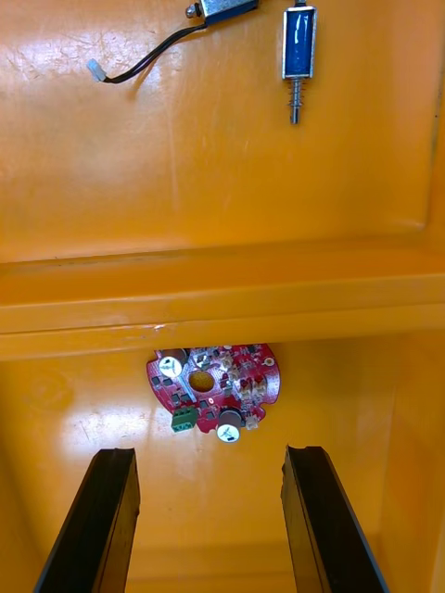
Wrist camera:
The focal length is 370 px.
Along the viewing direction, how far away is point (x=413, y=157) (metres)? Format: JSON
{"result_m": 0.212}
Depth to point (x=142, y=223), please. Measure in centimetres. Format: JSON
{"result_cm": 22.5}
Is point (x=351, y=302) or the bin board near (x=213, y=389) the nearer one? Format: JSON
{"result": "point (x=351, y=302)"}
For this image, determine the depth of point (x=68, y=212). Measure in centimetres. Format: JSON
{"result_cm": 22.2}
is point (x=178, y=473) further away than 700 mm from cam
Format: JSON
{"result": false}
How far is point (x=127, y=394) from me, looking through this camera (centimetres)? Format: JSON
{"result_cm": 26.4}
